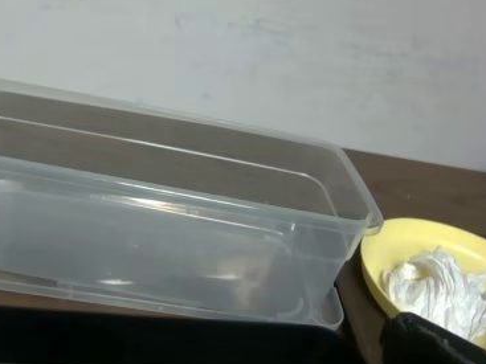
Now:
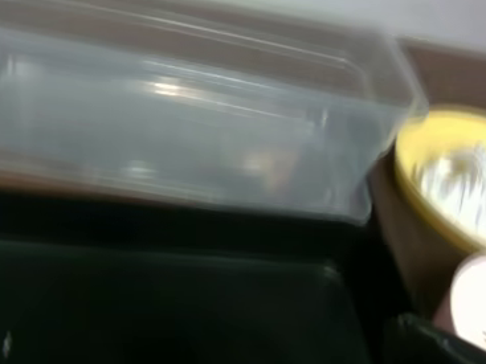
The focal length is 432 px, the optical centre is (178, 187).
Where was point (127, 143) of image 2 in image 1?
[104, 257]
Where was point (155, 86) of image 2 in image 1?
[131, 204]
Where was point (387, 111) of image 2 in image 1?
[347, 224]
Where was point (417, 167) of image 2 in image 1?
[383, 272]
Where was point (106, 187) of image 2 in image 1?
[82, 301]
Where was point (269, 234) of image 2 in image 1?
[245, 347]
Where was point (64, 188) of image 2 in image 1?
[39, 304]
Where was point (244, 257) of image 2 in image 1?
out of view
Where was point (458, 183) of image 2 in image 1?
[423, 287]
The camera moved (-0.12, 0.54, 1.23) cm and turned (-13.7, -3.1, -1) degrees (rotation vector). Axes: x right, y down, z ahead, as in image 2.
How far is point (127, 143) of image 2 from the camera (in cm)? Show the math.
Same point in image 1: (104, 257)
Lens distortion: small
With the camera's turn undone = (104, 257) rotated by (13.7, 3.1, 1) degrees = (128, 152)
Parallax in y = 152 − 143 = 9 px, too small to triangulate
Depth by eye ≈ 29.2 cm
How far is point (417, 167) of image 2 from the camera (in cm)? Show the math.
Same point in image 1: (383, 272)
Lens distortion: small
With the camera's turn undone = (383, 272) rotated by (13.7, 3.1, 1) degrees = (408, 172)
Parallax in x = 408 − 417 = -9 px, too small to triangulate
Depth by eye ≈ 35.2 cm
